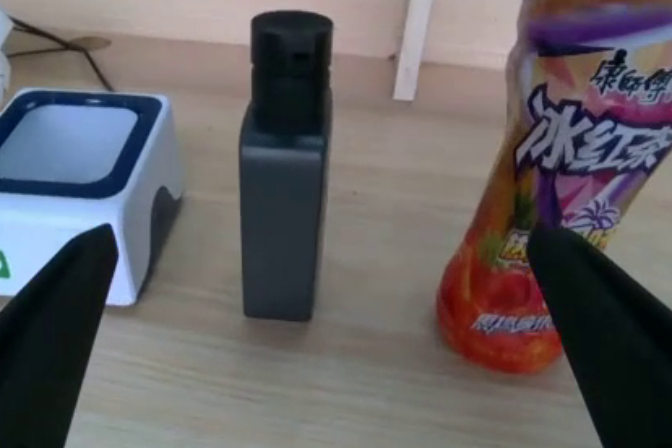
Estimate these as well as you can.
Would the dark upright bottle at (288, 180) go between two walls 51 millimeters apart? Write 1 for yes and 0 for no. 1
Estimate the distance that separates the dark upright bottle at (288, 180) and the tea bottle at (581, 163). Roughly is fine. 101 millimeters
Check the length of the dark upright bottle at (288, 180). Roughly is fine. 135 millimeters
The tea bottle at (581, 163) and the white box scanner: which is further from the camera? the white box scanner
